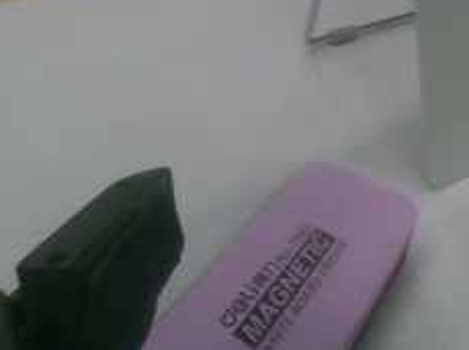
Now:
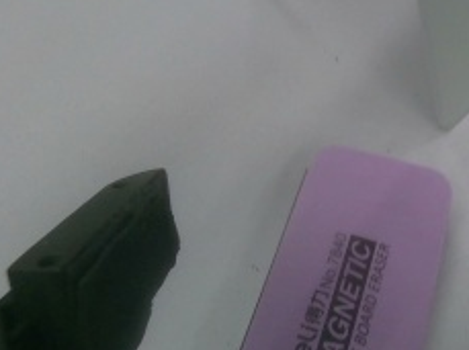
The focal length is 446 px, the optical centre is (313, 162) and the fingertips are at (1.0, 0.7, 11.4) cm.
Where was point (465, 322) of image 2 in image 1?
out of view
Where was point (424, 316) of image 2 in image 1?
[363, 306]
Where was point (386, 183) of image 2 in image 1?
[359, 196]
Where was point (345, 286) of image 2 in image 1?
[297, 265]
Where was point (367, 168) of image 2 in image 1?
[346, 182]
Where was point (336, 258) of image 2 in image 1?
[296, 242]
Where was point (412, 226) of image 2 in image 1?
[373, 233]
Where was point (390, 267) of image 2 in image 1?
[342, 260]
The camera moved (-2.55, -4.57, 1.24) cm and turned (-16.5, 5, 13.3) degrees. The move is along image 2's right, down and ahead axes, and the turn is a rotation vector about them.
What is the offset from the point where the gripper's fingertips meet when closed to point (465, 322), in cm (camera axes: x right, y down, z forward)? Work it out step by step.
Same point in image 1: out of view, so can't triangulate
Depth: about 16.0 cm
Right of the camera = (x - centre x) * depth / focal length = (465 - 313) * 16.0 / 446 = 5.5 cm
Down from the camera = (y - centre y) * depth / focal length = (322 - 162) * 16.0 / 446 = 5.7 cm
Offset = (right, down, depth) - fingertips = (5.5, 5.7, 16.0) - (1.0, 0.7, 11.4) = (4.5, 5.0, 4.6) cm
If I closed now, would that point be between the fingertips? no
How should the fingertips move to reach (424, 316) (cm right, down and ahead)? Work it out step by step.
Same point in image 1: (363, 306)
Lens distortion: small
Without the rotation = (363, 306) rotated by (16.5, -5, -13.3) degrees = (338, 163)
Disparity in y = 163 - 316 = -153 px
Pixels from centre = 163 - 162 = 1 px
Depth = (focal length * move down - pixels from centre * move ahead) / disparity = (446 * (-4.57) - 1 * 1.24) / (-153) = (-2038.22 - 1.24) / (-153) = -2039.46 / (-153) = 13.3 cm
Right of the camera = (x - centre x) * depth / focal length = (424 - 313) * 13.3 / 446 = 3.3 cm
Down from the camera = (y - centre y) * depth / focal length = (316 - 162) * 13.3 / 446 = 4.6 cm
Offset = (right, down, depth) - fingertips = (3.3, 4.6, 13.3) - (1.0, 0.7, 11.4) = (2.3, 3.9, 1.9) cm
If I closed now, would that point be between the fingertips? no
